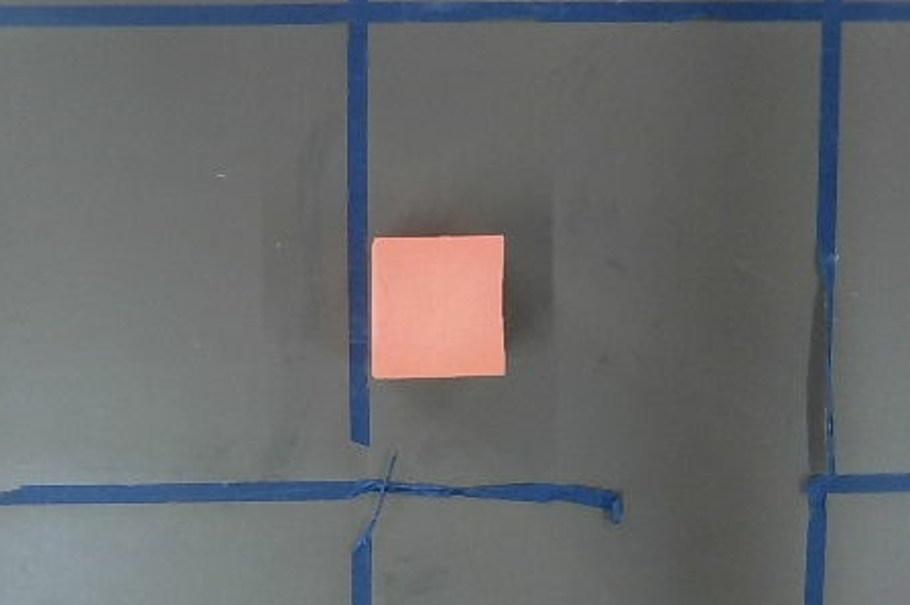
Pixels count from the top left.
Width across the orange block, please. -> ~0.057 meters.
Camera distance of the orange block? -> ~0.420 meters.
